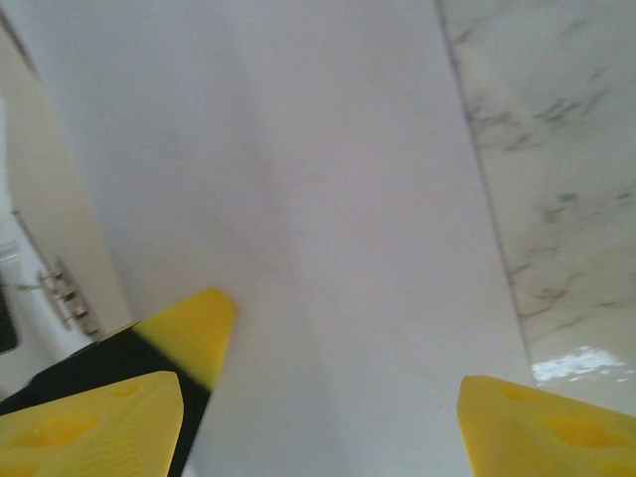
what is distance of the spot at pixel x=328, y=354 to the camera
Use centimetres. A rough figure will do. Tell me briefly.
About 16cm.

I'm wondering how far the spot at pixel x=328, y=354 is from the spot at pixel x=624, y=152. Use centimetres. A rough figure will do. Answer in a sentence.
My estimate is 12cm.

From the spot at pixel x=333, y=27, how far is the spot at pixel x=621, y=24? Use centimetres. A rough figure will do. Tell me briefly.
approx 7cm

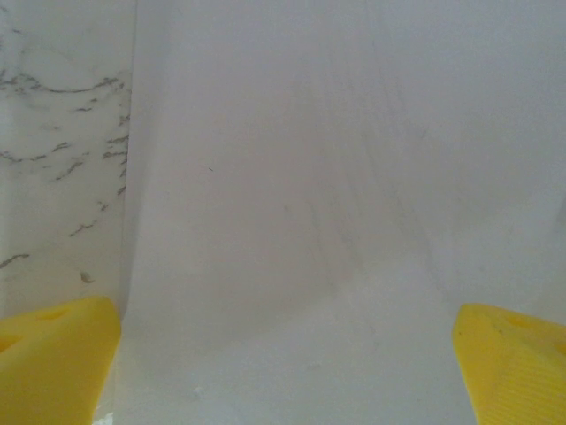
what is distance of the spot at pixel x=408, y=166 to the camera
Use centimetres. A rough figure will do. Tell me briefly.
About 13cm.

I'm wondering how far the spot at pixel x=534, y=400 is from the spot at pixel x=408, y=166. Use centimetres. A rough figure will do. Answer in a sentence.
My estimate is 8cm.

From the spot at pixel x=147, y=352, how far is the spot at pixel x=522, y=223? Use centimetres. A rough figure will do. Tell me briefly.
approx 16cm

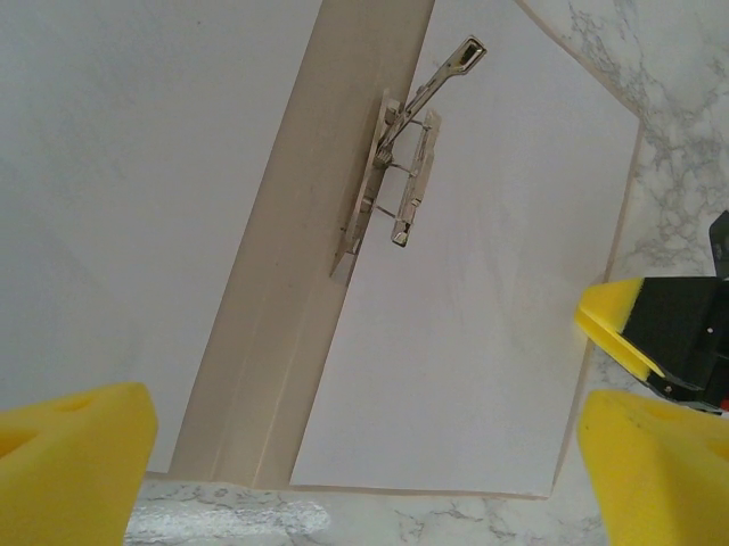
what is distance of the spot at pixel x=601, y=24 to the camera
Use centimetres. A rough figure will do. Tell me briefly.
About 32cm.

I'm wondering how far the spot at pixel x=601, y=24 is from the spot at pixel x=509, y=477. Use centimetres. A rough figure will do. Answer in a sentence.
My estimate is 33cm.

From the spot at pixel x=581, y=228, how far is the spot at pixel x=313, y=97? Use centimetres. A rough figure will do. Tell me briefly.
approx 22cm

